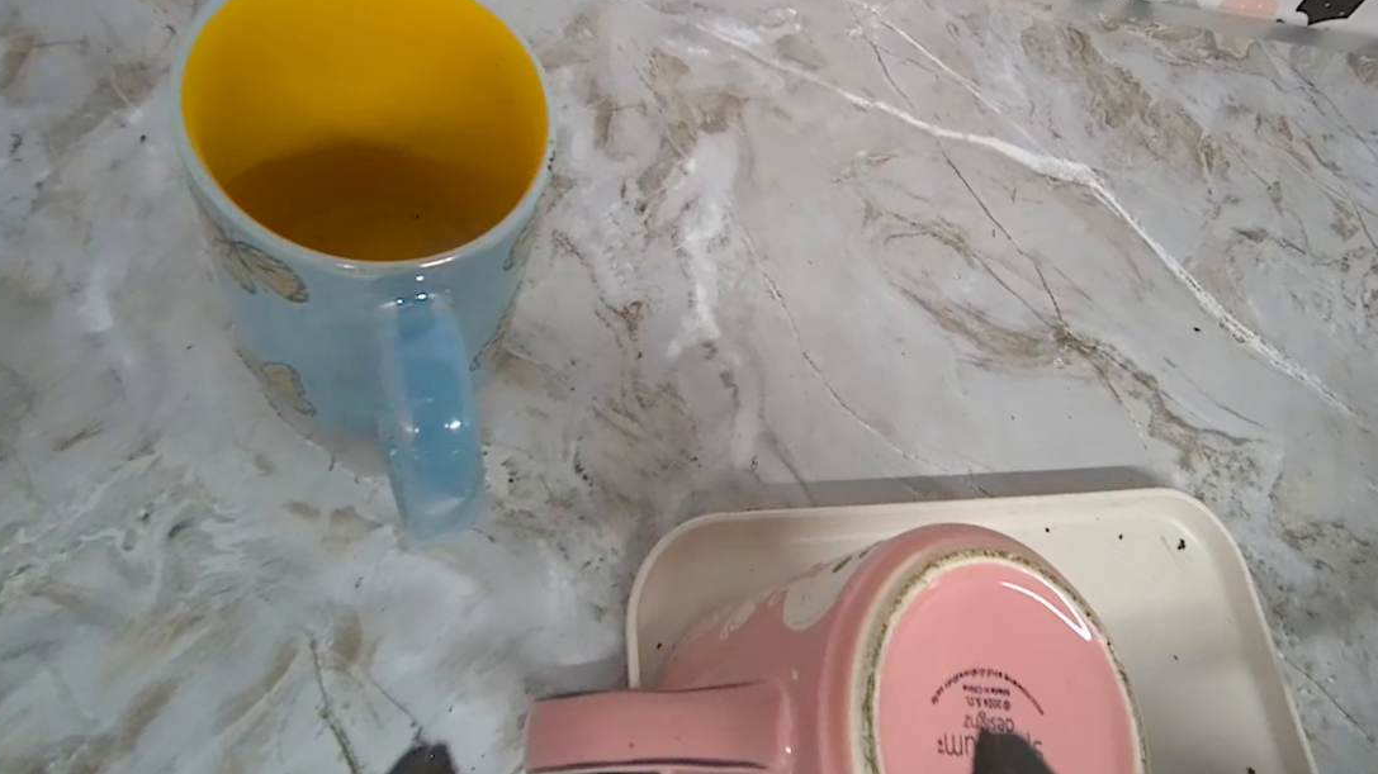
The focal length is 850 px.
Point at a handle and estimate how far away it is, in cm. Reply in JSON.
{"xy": [422, 355], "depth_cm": 19.2}
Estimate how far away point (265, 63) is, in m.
0.217
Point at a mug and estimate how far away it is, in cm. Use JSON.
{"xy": [363, 123], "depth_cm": 26.3}
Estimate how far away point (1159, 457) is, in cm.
39.1
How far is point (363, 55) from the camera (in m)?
0.238
